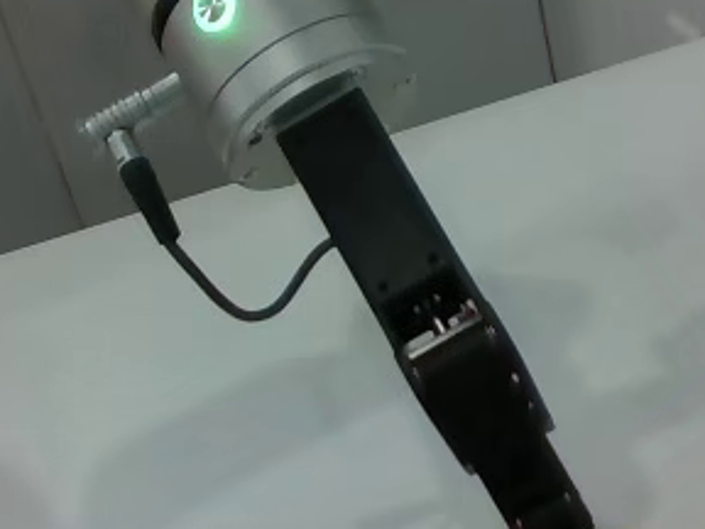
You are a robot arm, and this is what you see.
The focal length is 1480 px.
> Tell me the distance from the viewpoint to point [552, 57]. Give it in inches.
76.2 inches.
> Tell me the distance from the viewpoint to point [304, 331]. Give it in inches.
24.6 inches.
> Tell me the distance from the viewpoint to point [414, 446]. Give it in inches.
21.0 inches.
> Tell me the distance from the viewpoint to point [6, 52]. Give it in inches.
67.7 inches.
